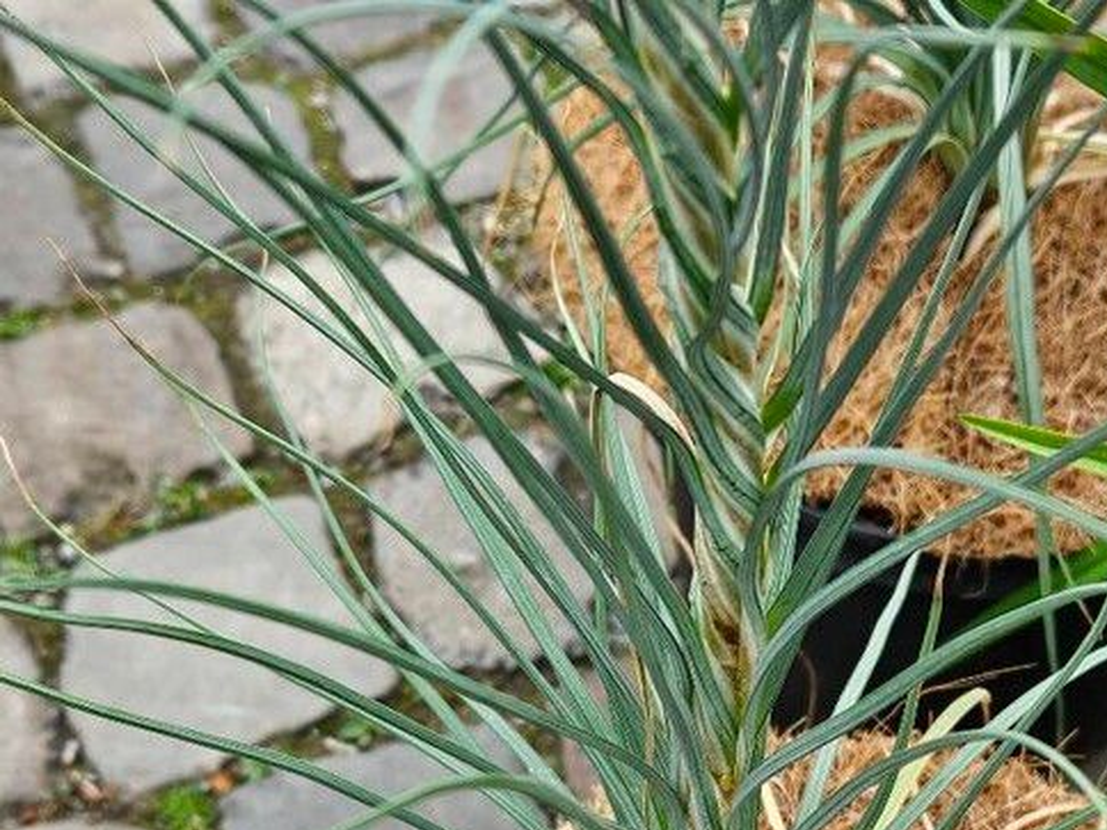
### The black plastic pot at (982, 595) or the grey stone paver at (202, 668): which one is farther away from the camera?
Probably the grey stone paver.

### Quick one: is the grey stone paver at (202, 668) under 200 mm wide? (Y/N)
Y

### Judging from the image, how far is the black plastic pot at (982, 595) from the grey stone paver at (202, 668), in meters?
Estimated: 0.322 m.

